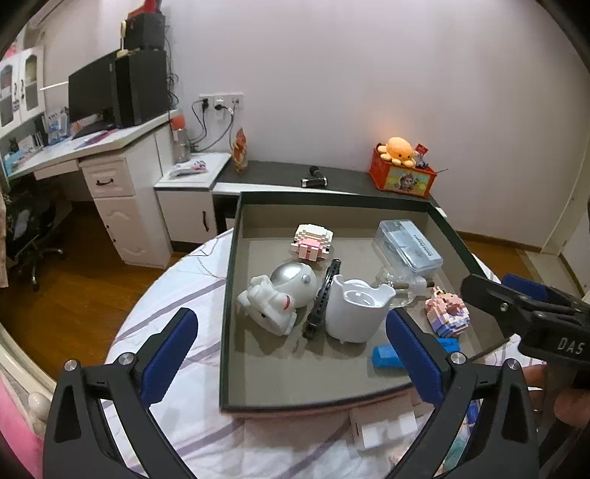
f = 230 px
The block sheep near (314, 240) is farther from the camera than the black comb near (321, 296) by five centimetres.
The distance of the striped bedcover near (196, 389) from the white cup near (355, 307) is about fifteen centimetres.
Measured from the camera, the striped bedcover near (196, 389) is fifteen centimetres away.
